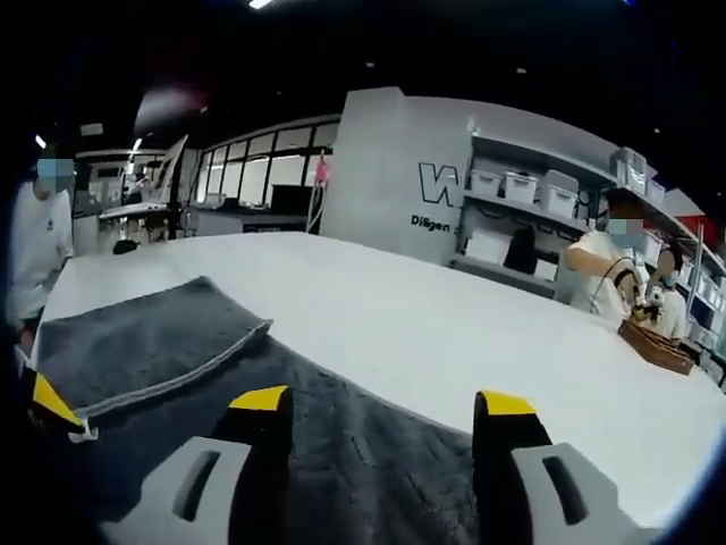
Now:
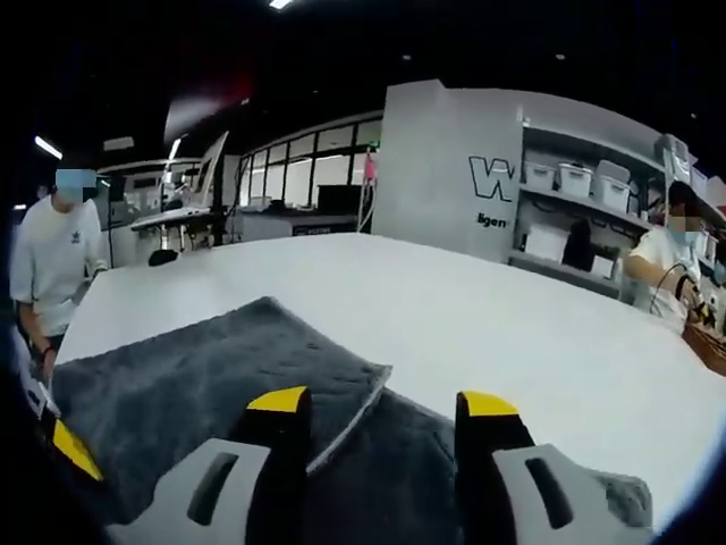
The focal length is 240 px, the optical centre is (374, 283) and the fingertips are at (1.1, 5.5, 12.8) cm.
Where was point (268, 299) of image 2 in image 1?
[205, 278]
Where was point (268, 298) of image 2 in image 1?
[205, 277]
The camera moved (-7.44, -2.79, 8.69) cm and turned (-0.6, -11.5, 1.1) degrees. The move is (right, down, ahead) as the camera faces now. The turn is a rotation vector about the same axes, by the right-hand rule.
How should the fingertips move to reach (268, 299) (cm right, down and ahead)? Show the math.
Match in image 1: (205, 278)
Lens distortion: too large to triangulate
Depth by eye ≈ 29.3 cm
Right of the camera ≈ -14.0 cm
Down from the camera ≈ 2.0 cm
From the fingertips = (right, down, depth) - fingertips = (-14.0, 2.0, 29.3) - (1.1, 5.5, 12.8) = (-15.1, -3.5, 16.5) cm
If I closed now, would that point be between the fingertips? no
